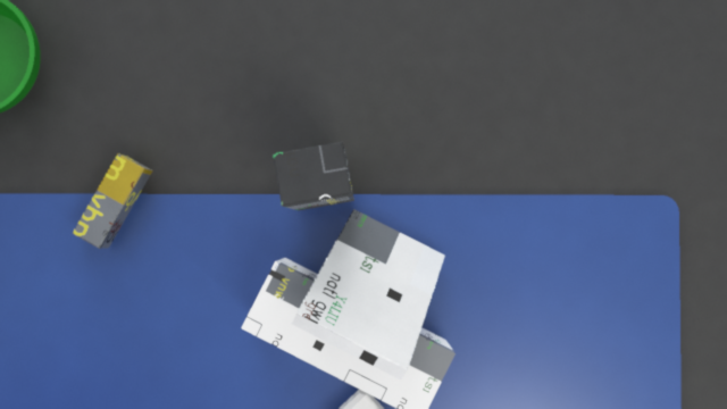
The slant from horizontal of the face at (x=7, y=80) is 0 degrees.
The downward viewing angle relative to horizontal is 88 degrees.
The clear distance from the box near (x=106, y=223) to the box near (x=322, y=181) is 3 in.
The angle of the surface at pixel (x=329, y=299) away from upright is 38 degrees.
